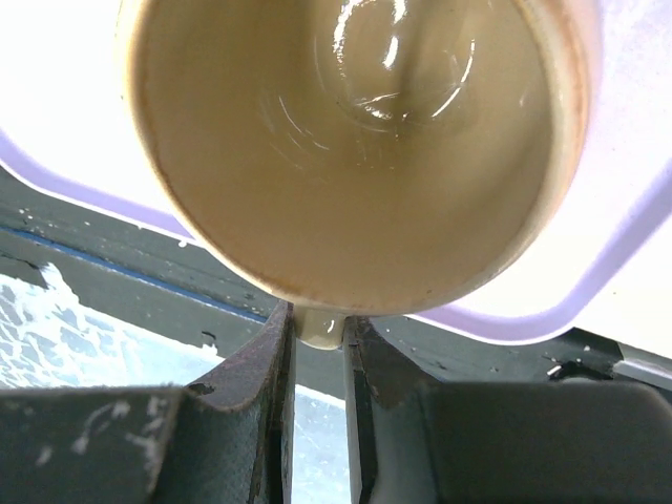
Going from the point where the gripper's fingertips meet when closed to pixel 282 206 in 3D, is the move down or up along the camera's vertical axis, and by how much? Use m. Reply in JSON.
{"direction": "up", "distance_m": 0.035}

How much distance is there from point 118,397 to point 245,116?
0.097 metres

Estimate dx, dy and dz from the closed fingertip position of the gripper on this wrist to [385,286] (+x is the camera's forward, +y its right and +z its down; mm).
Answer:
(-41, 17, -12)

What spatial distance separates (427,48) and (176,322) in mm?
229

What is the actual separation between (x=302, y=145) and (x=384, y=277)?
51mm

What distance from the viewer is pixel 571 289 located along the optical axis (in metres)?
0.183

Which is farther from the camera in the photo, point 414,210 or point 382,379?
point 414,210

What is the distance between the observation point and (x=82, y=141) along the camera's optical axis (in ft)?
0.675

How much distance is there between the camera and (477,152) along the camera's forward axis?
11.4cm

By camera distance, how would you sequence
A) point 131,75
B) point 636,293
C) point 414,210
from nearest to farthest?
point 131,75 < point 414,210 < point 636,293

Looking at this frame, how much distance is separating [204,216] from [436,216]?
0.062 m

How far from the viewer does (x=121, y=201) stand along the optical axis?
0.221 m

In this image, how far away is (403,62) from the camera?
0.431 feet

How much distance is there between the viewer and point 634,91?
132 mm

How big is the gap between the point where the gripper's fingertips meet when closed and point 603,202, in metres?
0.114

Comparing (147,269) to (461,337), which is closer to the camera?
(461,337)

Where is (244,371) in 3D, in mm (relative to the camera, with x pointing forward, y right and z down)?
(85, -19, 24)

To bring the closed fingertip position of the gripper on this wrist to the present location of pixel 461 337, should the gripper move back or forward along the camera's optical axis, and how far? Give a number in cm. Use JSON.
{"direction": "forward", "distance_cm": 7.3}

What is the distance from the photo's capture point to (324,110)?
13.5 cm

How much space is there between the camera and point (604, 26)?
0.124m

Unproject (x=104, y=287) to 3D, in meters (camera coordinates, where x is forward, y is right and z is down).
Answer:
(0.274, -0.155, 0.021)

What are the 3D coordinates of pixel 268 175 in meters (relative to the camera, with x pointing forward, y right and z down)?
(0.121, -0.020, -0.023)

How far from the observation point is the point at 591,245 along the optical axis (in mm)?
168

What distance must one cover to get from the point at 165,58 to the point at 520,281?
0.168 m

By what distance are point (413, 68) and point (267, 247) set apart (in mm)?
75

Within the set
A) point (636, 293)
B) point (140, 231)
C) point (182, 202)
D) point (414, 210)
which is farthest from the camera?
point (140, 231)

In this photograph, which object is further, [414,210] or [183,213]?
[414,210]
